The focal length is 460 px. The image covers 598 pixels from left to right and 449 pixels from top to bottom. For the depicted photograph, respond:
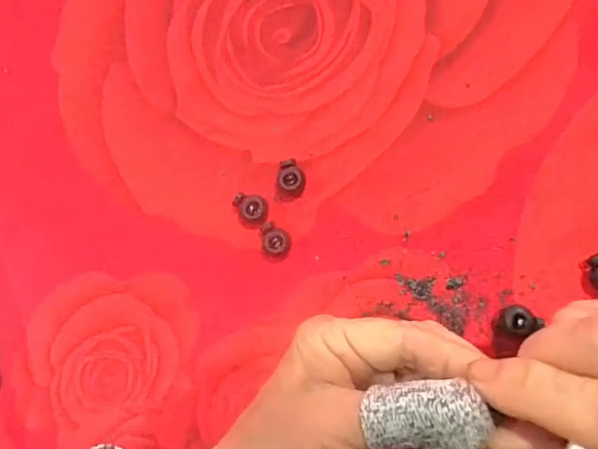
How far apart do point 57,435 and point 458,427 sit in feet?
0.706

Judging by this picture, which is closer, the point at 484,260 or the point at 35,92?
the point at 484,260

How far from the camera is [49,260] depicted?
0.259 metres

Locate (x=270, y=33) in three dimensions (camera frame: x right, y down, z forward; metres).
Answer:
(-0.016, -0.107, 0.256)

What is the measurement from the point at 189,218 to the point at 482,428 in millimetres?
175

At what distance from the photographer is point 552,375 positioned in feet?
0.473

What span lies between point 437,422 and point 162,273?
16.3 centimetres

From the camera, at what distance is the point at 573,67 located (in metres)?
0.241

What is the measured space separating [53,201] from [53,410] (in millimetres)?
116

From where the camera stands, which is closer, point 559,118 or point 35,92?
point 559,118

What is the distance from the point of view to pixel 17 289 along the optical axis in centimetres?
25.8

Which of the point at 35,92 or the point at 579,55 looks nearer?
the point at 579,55

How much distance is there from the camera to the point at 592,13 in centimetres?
24.2

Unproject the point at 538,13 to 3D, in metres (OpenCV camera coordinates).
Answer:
(0.127, -0.112, 0.244)

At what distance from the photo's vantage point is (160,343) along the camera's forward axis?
253mm

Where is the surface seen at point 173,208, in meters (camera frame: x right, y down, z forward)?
(-0.071, -0.009, 0.258)

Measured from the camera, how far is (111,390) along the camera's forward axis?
0.252 m

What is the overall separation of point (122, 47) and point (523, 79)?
0.224 metres

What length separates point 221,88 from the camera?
0.258 metres

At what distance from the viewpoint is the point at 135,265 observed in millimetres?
258

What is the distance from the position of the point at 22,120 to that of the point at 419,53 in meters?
0.231
